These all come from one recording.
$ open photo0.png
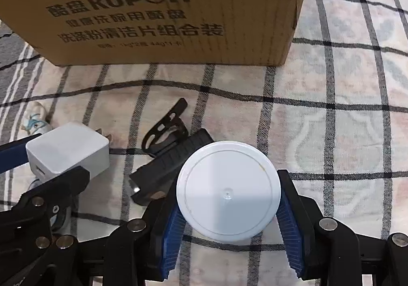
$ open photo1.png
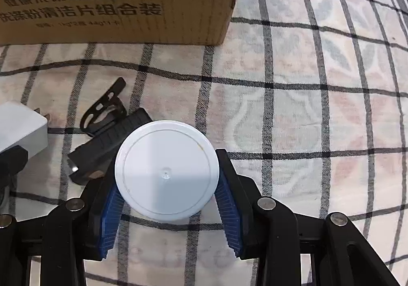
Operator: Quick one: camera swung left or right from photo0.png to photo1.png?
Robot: right
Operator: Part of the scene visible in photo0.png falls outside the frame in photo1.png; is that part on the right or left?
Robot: left
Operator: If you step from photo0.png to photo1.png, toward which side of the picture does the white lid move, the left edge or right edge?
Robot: left edge
